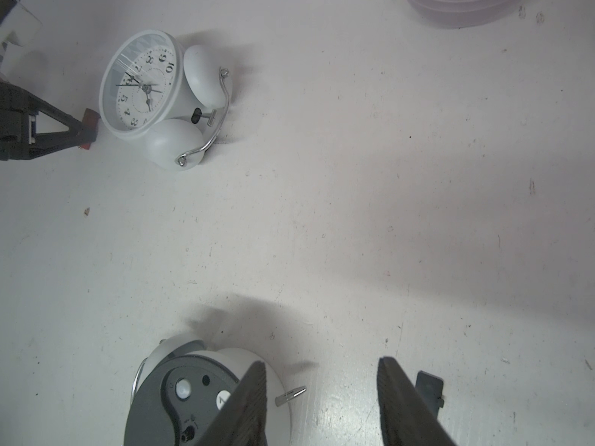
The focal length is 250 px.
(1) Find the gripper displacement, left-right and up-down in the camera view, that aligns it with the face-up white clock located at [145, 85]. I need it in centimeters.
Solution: 15.4cm to the left, 9.4cm up.
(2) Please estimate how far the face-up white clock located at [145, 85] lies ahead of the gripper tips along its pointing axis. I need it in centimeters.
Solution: 20.9cm.
